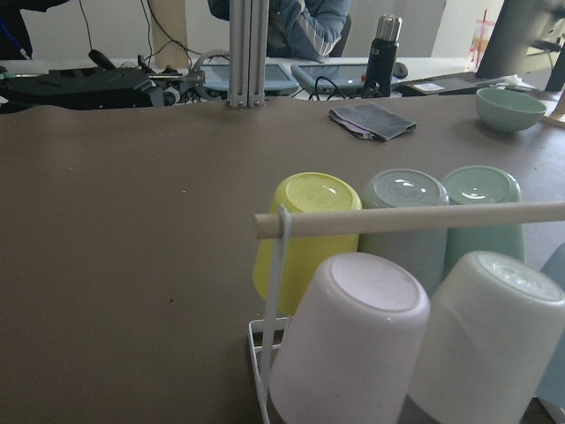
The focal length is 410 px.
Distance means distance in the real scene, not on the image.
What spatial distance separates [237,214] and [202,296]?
0.12 m

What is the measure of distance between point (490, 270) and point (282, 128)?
46.1 cm

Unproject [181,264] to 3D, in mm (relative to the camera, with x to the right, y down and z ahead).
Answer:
(-99, 49, 401)

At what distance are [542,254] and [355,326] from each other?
0.37 metres

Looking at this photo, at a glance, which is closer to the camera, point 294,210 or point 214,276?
point 294,210

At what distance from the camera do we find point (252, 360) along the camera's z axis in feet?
1.07

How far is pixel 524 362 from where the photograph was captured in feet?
0.66

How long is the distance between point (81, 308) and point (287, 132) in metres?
0.38

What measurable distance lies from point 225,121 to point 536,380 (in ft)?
1.72

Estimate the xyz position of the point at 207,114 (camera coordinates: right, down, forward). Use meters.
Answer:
(-0.117, -0.156, 0.642)

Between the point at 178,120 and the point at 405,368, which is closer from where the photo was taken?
the point at 405,368

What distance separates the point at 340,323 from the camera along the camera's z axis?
185mm

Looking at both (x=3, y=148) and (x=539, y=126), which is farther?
(x=539, y=126)

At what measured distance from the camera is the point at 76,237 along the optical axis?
0.42 m

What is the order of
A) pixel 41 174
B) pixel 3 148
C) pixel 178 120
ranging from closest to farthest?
pixel 41 174 → pixel 3 148 → pixel 178 120

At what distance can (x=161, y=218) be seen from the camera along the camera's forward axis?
448 mm

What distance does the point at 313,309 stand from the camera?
196 millimetres

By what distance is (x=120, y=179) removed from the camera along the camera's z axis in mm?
494

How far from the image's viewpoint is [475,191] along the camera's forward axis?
27.4 cm

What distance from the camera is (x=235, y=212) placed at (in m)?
0.47

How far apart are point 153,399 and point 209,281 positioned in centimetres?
11.7

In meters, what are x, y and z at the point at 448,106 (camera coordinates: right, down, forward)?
(0.306, -0.200, 0.761)

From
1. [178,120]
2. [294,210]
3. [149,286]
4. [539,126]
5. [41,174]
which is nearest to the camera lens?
[294,210]
